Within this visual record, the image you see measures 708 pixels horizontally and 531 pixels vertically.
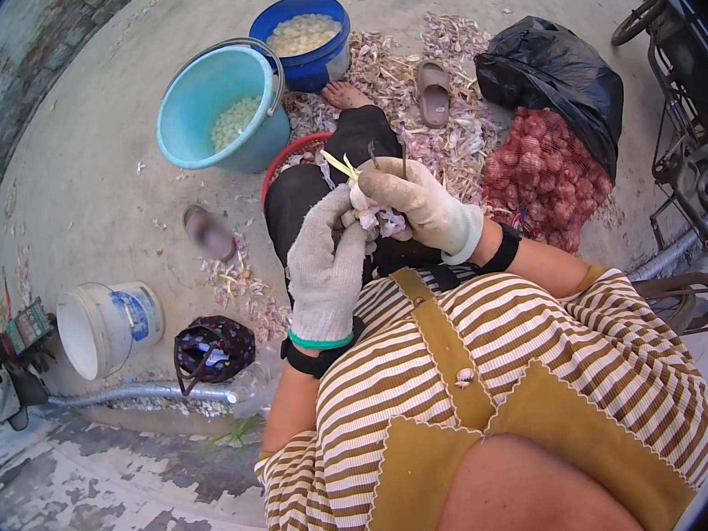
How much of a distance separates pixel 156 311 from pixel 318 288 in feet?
3.024

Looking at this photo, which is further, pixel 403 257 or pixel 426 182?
pixel 403 257

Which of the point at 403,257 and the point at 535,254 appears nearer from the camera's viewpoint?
the point at 535,254

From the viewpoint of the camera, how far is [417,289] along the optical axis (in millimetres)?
327

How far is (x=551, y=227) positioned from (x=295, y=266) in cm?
83.2

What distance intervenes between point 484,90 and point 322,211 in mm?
762

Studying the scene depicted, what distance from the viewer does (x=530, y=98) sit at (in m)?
0.538

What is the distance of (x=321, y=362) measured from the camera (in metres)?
0.273

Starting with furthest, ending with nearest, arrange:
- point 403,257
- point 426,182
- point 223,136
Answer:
point 223,136 > point 403,257 > point 426,182

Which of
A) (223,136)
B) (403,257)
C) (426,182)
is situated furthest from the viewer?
(223,136)

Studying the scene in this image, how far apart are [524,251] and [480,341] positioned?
0.132 meters

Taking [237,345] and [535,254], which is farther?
[237,345]

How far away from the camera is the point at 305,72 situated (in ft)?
2.029

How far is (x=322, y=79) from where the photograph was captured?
661 millimetres

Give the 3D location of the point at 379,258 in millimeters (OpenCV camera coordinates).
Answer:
(38, -10, 424)

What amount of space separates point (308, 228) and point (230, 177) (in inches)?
27.98

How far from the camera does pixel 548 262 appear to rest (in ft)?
0.824

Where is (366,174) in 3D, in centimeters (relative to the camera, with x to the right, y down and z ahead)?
(1.0, -7.4, 21.9)

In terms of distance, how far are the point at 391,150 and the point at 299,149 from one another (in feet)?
1.117

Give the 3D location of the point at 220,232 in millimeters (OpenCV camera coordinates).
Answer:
(-419, -104, 813)

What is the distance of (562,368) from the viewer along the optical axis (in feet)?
0.448

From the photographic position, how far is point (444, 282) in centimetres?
31.0

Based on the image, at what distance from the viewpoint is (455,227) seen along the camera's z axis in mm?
251
